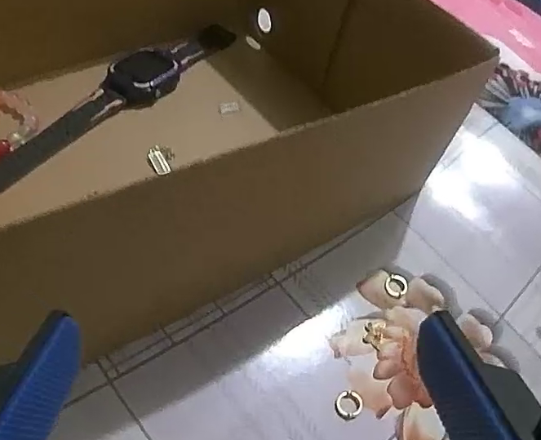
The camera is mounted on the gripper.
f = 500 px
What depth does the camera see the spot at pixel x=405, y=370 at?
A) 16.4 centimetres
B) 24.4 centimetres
B) 24.4 centimetres
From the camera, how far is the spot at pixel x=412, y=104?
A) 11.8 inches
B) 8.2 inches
B) 8.2 inches
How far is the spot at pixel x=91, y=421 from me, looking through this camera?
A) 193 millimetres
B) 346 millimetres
A) 193 millimetres
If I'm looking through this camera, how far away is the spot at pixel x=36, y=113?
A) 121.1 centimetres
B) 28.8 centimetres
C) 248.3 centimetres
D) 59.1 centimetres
B) 28.8 centimetres
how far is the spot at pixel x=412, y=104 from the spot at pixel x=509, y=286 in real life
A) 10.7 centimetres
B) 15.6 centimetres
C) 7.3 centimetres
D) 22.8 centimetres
B) 15.6 centimetres
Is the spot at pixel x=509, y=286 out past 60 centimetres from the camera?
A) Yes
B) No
B) No
